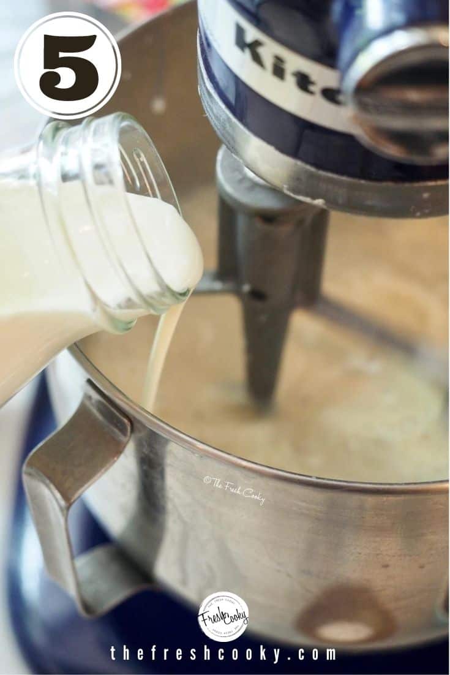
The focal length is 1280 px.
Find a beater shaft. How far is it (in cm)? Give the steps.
Location: (267, 263)
Opposite edges: (229, 152), (269, 403)
Size in pixels = √((269 - 229)² + (403 - 152)²) = 254 px
Actual size ≈ 11.5 cm
Depth = focal length · actual size / size in pixels = 1280 · 11.5 / 254 = 58.0 cm
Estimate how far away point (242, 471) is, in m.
0.433
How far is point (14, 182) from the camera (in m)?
0.457
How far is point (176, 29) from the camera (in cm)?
57.2
